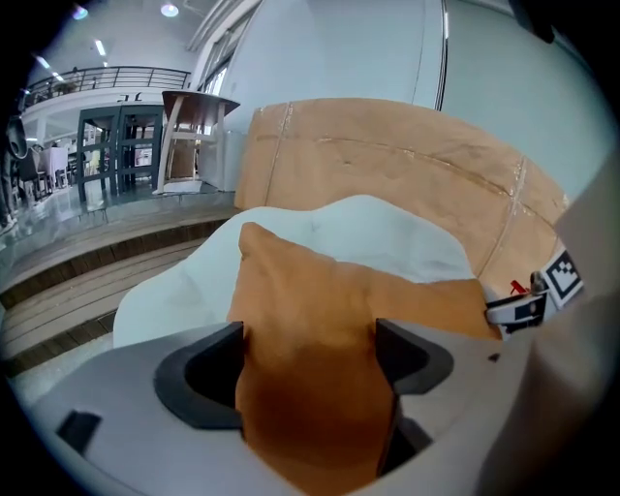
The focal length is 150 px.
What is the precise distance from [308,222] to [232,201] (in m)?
1.158

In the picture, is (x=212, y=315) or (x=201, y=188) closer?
(x=212, y=315)

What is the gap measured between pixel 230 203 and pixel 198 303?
119.8 centimetres

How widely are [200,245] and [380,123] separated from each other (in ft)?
3.639

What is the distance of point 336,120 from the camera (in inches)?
23.14

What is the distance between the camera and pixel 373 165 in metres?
0.567

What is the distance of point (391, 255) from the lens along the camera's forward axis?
29.3 cm

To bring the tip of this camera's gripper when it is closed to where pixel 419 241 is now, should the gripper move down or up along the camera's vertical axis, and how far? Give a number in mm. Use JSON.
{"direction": "up", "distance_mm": 67}

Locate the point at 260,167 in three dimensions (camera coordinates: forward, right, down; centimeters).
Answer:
(91.4, -35.9, -56.3)

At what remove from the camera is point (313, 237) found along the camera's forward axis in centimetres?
29.8

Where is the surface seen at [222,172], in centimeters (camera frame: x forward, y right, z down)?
(106.9, -77.3, -64.7)

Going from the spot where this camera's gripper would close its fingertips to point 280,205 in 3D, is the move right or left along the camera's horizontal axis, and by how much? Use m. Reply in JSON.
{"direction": "left", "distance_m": 0.206}

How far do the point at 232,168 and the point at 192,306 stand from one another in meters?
1.271

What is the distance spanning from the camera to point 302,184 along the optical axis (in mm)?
782

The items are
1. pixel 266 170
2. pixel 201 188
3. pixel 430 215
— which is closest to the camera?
pixel 430 215

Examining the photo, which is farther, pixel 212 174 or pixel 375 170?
pixel 212 174

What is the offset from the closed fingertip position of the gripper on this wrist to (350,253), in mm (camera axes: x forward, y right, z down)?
(175, 69, -41)

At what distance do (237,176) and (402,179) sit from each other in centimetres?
121.8

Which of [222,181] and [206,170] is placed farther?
[206,170]

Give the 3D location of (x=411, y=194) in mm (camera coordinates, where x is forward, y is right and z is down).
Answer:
(514, 412, -220)

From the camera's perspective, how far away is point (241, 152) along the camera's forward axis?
3.352 ft

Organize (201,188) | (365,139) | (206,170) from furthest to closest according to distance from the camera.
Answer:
1. (206,170)
2. (201,188)
3. (365,139)

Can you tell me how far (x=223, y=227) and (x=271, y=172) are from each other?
77.9 cm

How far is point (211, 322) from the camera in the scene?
0.177 meters

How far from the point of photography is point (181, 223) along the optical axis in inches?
26.23

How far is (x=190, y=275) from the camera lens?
197mm

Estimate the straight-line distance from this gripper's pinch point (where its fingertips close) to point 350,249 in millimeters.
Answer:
196
